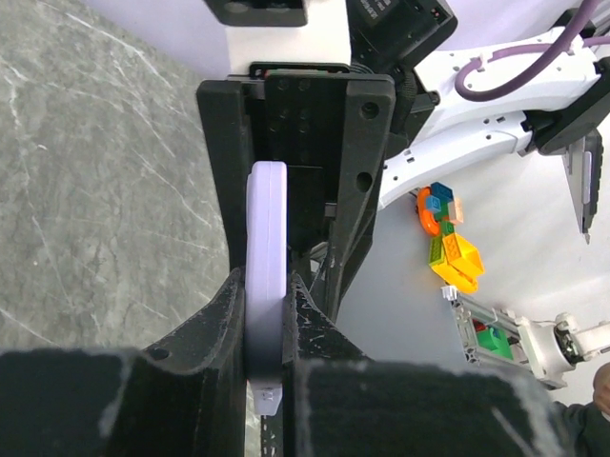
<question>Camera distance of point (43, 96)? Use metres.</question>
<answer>About 0.43 metres from the camera.</answer>
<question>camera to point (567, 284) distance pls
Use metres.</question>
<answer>Maybe 2.04 metres.</answer>
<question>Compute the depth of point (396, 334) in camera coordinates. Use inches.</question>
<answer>27 inches from the camera.</answer>
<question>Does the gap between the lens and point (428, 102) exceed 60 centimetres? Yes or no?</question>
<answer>No</answer>
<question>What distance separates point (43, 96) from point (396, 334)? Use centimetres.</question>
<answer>60 centimetres</answer>
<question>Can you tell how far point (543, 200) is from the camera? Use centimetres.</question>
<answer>Estimated at 140 centimetres.</answer>
